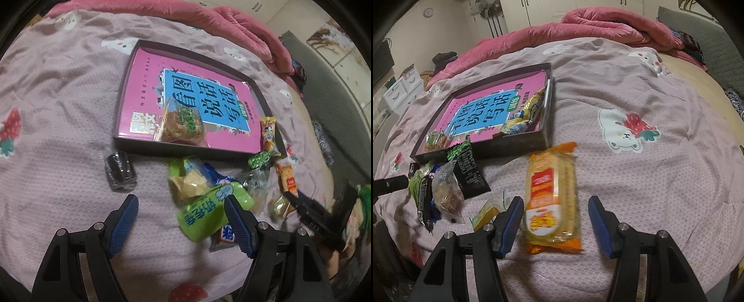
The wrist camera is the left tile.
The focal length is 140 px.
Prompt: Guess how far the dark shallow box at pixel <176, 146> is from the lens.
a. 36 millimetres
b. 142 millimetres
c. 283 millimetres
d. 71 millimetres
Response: b

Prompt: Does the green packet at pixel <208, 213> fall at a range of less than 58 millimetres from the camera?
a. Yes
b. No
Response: b

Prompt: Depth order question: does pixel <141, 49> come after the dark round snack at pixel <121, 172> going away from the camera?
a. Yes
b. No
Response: a

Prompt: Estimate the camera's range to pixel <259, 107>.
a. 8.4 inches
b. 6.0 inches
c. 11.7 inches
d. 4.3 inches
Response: c

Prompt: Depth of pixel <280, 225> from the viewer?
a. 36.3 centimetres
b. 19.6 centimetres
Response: b

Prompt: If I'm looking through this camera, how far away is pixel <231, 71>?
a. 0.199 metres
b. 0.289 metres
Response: b

